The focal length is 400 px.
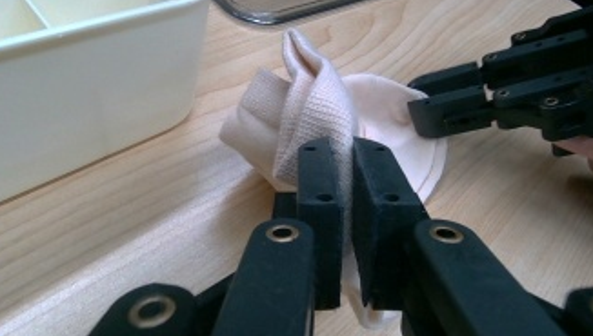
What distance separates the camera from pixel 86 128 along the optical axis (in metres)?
0.155

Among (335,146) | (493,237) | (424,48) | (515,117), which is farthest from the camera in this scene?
(424,48)

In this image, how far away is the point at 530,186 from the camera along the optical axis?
242 millimetres

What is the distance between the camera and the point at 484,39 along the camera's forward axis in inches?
13.18

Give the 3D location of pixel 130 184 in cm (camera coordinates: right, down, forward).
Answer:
(-7.4, 0.7, 17.8)

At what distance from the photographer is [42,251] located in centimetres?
15.4

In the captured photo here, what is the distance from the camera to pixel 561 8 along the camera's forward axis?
1.371ft

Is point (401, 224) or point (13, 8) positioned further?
point (13, 8)

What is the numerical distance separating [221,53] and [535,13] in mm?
341

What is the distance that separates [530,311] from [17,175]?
0.551 feet

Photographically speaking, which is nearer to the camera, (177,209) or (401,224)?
(401,224)

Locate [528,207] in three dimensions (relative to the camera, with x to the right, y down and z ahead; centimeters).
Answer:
(13.7, 2.3, 23.0)

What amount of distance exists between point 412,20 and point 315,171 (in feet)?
0.914

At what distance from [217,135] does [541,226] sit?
18.9cm

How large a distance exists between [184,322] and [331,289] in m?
0.035

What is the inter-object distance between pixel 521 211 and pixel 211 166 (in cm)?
17.6

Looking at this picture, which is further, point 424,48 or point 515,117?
point 424,48

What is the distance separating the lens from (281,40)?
0.263m

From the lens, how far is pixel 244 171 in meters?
0.197

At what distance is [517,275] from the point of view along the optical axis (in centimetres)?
20.1

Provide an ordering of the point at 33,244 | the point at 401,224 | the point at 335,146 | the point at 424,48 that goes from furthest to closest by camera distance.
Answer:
1. the point at 424,48
2. the point at 33,244
3. the point at 335,146
4. the point at 401,224

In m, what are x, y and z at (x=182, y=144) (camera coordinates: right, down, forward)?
(-0.056, -0.012, 0.197)

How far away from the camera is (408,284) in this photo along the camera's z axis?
7.6 centimetres
